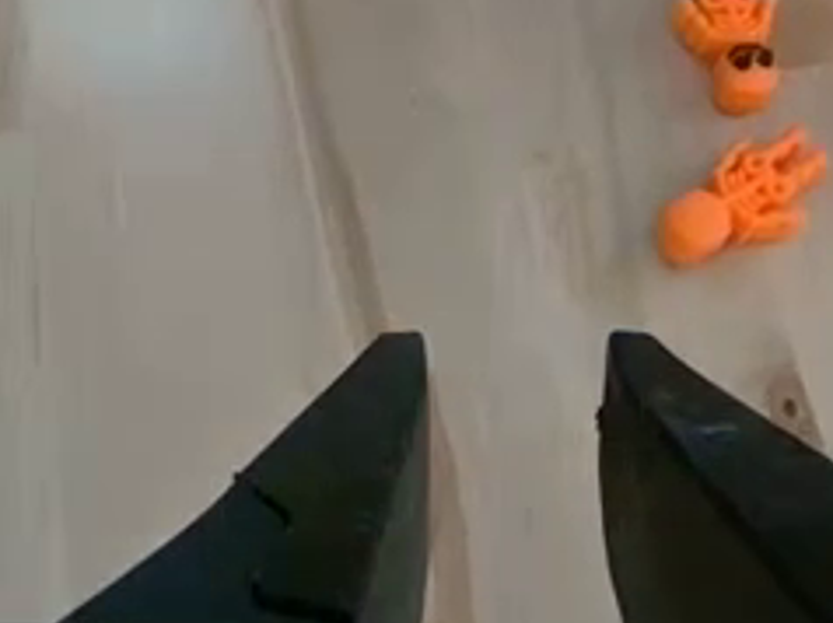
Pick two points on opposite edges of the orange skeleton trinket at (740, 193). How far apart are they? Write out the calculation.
True size ~ 1.8 cm
Edges: (728, 151), (754, 242)
Size in pixels = sqrt((754 - 728)**2 + (242 - 151)**2) = 95 px
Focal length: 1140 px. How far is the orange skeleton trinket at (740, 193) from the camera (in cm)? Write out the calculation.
Distance = focal length * true size / size in pixels = 1140 * 1.8 / 95 = 21.6 cm
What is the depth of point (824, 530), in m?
0.069
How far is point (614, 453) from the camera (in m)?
0.098
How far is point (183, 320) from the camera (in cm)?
20.9
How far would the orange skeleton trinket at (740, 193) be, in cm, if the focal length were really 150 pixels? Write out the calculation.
Distance = focal length * true size / size in pixels = 150 * 1.8 / 95 = 2.8 cm
